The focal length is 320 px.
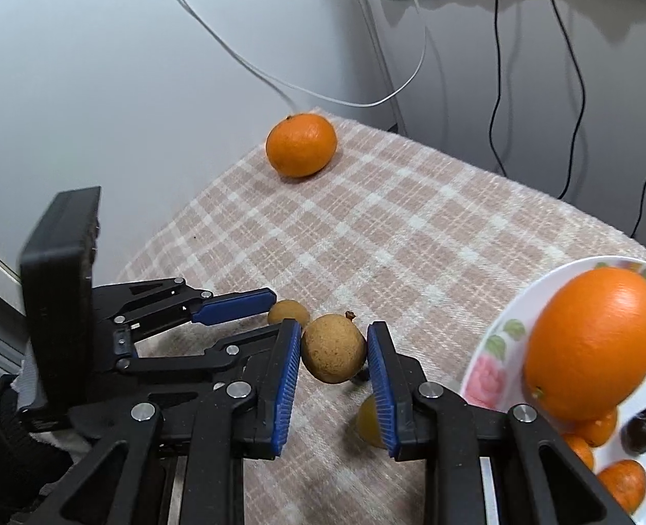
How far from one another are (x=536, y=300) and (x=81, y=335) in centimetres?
20.7

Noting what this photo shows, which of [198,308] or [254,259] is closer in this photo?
[198,308]

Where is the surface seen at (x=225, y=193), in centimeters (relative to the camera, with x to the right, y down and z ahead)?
(-11.5, -8.0, 35.4)

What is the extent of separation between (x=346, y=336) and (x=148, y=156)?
0.333 meters

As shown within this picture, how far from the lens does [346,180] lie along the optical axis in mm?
289

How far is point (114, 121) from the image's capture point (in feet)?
0.894

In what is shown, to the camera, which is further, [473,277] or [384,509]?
[473,277]

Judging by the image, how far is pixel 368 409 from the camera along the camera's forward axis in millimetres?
146

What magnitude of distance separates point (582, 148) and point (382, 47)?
0.337m

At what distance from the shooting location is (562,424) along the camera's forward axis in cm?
9.7

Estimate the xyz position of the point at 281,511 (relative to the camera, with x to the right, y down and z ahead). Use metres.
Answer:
(-0.025, 0.146, 0.142)

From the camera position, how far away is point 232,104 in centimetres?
35.1

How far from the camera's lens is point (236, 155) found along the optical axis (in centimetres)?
38.9

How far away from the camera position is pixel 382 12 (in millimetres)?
354

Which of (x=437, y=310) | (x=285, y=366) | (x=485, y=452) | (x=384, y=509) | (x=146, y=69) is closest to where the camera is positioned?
(x=485, y=452)

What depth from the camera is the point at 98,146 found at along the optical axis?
0.898 ft

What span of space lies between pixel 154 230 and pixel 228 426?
368mm
